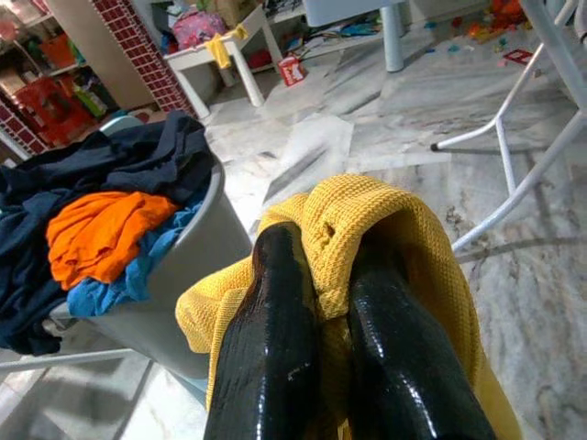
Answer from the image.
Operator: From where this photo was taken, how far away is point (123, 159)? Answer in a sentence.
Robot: The depth at point (123, 159) is 60.8 cm.
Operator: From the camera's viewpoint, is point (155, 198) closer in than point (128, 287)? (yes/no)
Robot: No.
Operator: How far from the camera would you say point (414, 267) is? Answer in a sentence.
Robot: The depth of point (414, 267) is 7.9 cm.
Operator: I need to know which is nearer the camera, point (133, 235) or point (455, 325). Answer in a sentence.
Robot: Depth-wise, of point (133, 235) and point (455, 325), the nearer is point (455, 325).
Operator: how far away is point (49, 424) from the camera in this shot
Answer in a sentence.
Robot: Looking through the camera, point (49, 424) is about 105.2 cm away.
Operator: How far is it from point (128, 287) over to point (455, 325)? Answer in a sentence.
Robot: The vector from point (128, 287) to point (455, 325) has a length of 44.2 cm.
